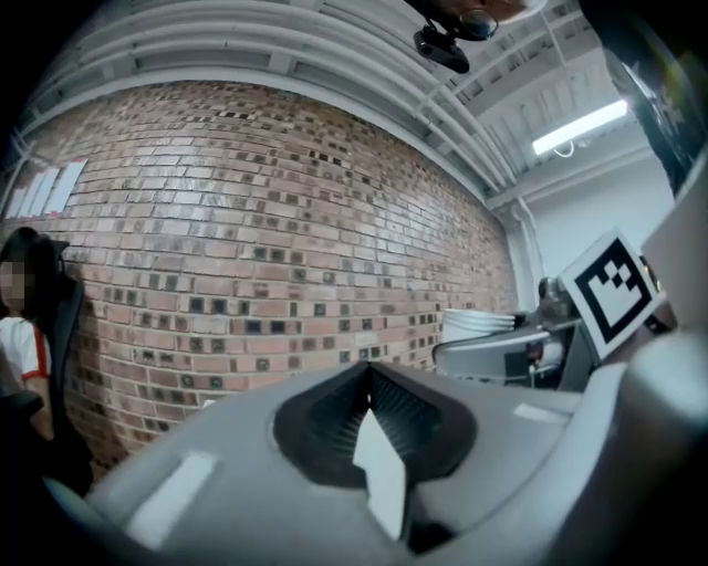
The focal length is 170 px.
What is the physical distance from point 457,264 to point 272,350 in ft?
3.775

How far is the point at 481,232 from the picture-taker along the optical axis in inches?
56.29

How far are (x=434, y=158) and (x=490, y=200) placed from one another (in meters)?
1.160

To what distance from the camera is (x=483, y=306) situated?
3.847 ft

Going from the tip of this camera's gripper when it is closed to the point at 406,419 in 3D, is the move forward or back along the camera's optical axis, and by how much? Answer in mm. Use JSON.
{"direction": "back", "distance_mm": 44}

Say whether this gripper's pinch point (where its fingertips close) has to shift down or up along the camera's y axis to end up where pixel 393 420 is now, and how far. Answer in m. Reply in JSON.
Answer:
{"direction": "down", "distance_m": 0.026}

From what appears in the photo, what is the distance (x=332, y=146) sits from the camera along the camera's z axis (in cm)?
69.2

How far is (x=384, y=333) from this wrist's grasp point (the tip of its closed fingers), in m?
0.579

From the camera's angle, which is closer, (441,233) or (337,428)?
(337,428)

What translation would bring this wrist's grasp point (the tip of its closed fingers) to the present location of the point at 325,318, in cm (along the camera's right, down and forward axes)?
(-12.4, 8.2, 44.1)

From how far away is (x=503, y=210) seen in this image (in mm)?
1814

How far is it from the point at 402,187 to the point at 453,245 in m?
0.530

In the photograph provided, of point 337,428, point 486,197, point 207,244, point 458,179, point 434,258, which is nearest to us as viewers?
point 337,428

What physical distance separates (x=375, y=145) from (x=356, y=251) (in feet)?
2.463

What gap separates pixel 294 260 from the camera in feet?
1.745

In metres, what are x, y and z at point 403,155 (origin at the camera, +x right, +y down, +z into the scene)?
(0.303, -0.870, 0.977)

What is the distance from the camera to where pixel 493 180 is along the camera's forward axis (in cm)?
150.3

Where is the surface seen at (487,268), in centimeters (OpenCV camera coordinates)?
(120.7, -10.9, 134.1)

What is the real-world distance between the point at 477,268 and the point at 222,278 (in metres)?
1.605

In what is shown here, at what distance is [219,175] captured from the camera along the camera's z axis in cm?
42.7

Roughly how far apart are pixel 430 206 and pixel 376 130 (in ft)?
2.112

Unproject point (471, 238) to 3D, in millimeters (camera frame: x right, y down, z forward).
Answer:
(972, -360, 1257)

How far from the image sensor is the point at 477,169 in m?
1.319

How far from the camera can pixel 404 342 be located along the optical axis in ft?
2.290

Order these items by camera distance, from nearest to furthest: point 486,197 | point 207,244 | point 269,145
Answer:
point 207,244, point 269,145, point 486,197

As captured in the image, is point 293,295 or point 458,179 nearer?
point 293,295

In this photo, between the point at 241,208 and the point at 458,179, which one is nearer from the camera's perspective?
the point at 241,208
